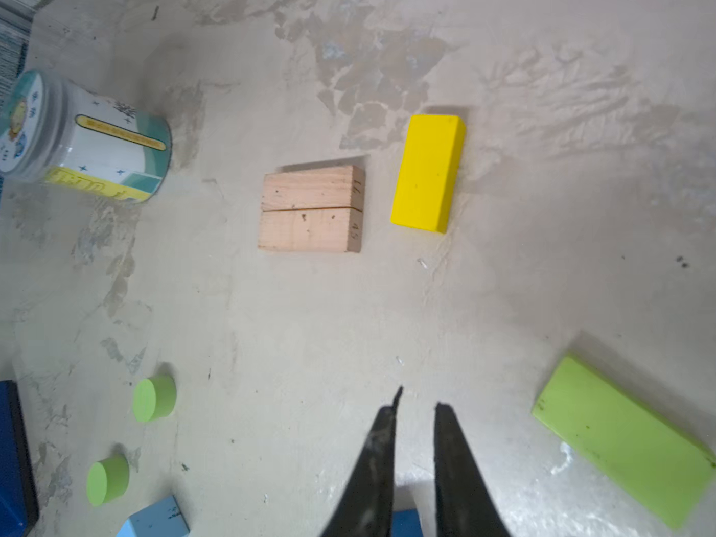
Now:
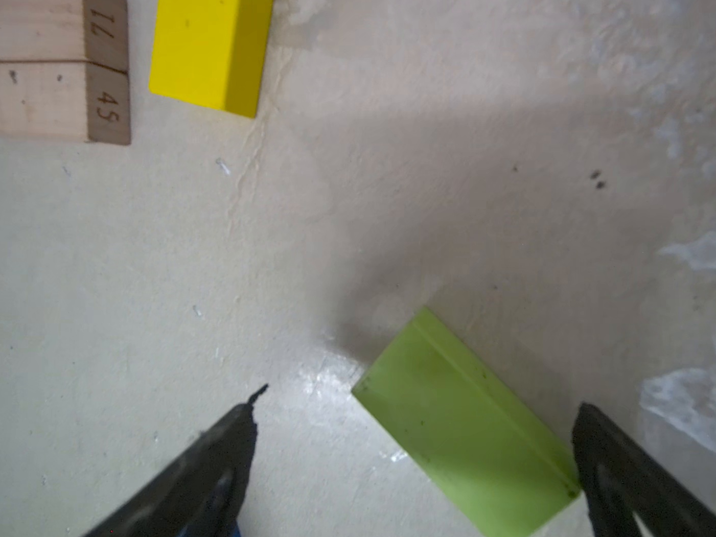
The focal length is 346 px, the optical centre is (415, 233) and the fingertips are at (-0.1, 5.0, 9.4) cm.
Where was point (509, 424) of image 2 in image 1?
[655, 421]
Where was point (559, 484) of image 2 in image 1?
[702, 458]
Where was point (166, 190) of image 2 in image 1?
[382, 279]
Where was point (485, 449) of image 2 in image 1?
[640, 442]
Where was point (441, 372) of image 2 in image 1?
[595, 388]
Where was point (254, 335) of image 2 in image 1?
[441, 376]
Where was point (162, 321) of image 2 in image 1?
[373, 368]
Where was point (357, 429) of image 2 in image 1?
[522, 447]
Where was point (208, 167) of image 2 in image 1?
[412, 264]
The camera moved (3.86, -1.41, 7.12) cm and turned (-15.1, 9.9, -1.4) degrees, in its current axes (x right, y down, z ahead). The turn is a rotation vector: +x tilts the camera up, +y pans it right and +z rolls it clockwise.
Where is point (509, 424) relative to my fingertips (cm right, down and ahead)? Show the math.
In image 1: (655, 421)
Lens distortion: small
Without the rotation = (655, 421) rotated by (15.1, -9.9, 1.4) degrees = (555, 309)
Parallax in y = 309 - 424 = -115 px
Pixels from centre = 309 - 233 = 76 px
Depth = (focal length · move down - pixels from centre · move ahead) / parallax = (346 · (-1.41) - 76 · 7.12) / (-115) = (-487.86 - 541.12) / (-115) = -1028.98 / (-115) = 8.9 cm
Right of the camera ≈ 2.5 cm
Down from the camera ≈ 4.6 cm
Offset = (right, down, depth) - fingertips = (2.5, 4.6, 8.9) - (-0.1, 5.0, 9.4) = (2.6, -0.4, -0.5) cm
If I closed now, would that point be between the fingertips? maybe
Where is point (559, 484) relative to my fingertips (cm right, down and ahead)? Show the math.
In image 1: (702, 458)
Lens distortion: small
Without the rotation = (702, 458) rotated by (15.1, -9.9, 1.4) degrees = (585, 334)
Parallax in y = 334 - 484 = -150 px
Pixels from centre = 334 - 233 = 101 px
Depth = (focal length · move down - pixels from centre · move ahead) / parallax = (346 · (-1.41) - 101 · 7.12) / (-150) = (-487.86 - 719.12) / (-150) = -1206.98 / (-150) = 8.0 cm
Right of the camera ≈ 3.4 cm
Down from the camera ≈ 5.5 cm
Offset = (right, down, depth) - fingertips = (3.4, 5.5, 8.0) - (-0.1, 5.0, 9.4) = (3.5, 0.5, -1.4) cm
If I closed now, would that point be between the fingertips? maybe
